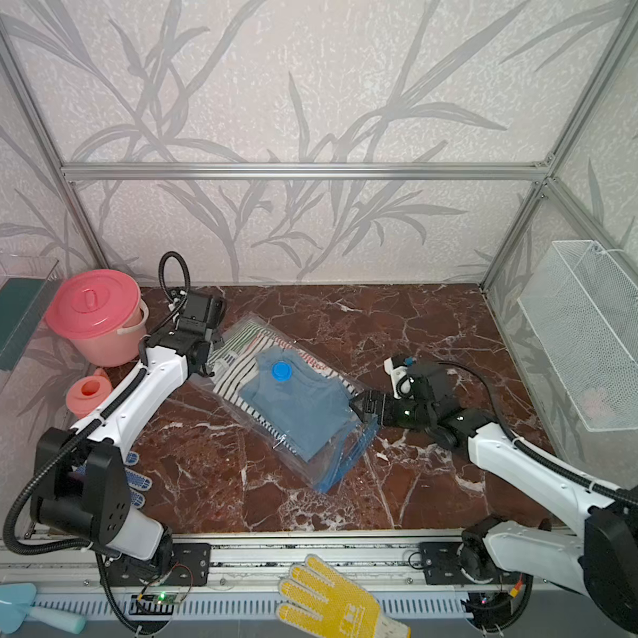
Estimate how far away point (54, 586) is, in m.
0.734
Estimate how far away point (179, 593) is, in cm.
72.2
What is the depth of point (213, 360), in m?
1.023
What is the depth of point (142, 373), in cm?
54.1
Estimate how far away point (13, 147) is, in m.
0.823
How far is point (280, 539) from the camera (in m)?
0.789
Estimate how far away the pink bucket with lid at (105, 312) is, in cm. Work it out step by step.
Edge pixels: (74, 339), (136, 285)
Real size ≈ 18.8 cm
Size in pixels = sqrt((136 - 74)^2 + (339 - 285)^2) = 82 px
Focal length ≈ 390 px
Distance from the camera = focal length * real size / size in pixels = 390 * 18.8 / 82 = 89.4 cm
